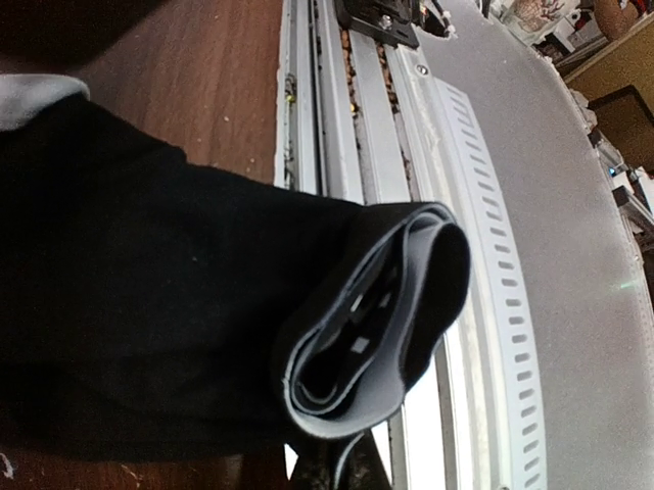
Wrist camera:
Quick one: depth of pixel column 551, row 334? I need it in cm. 19.9
Pixel column 169, row 404 or pixel column 433, row 83: which one is farther away from the camera? pixel column 433, row 83
Which of the two, pixel column 547, row 104 or pixel column 417, row 347, is further from the camera? pixel column 547, row 104
Which is the closer of the two, pixel column 570, row 277 or pixel column 387, row 436? pixel column 387, row 436
What is the direct line distance between pixel column 433, row 83 and pixel column 169, row 404? I need it in cm. 25.9
